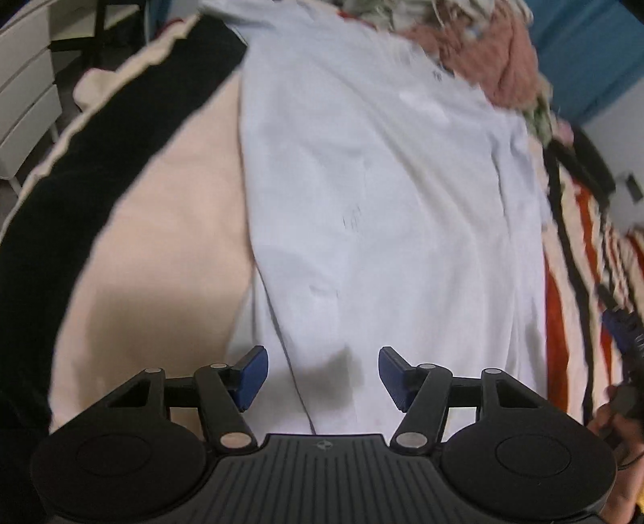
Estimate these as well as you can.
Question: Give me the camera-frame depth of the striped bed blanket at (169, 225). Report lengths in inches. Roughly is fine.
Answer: 7 in.

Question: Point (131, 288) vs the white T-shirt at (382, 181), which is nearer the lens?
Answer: Point (131, 288).

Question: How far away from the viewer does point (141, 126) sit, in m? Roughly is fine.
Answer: 0.19 m.

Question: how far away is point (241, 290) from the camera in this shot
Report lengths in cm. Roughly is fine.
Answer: 19 cm.

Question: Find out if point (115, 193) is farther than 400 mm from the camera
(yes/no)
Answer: No.

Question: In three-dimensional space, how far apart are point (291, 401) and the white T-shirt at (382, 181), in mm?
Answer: 216 mm.

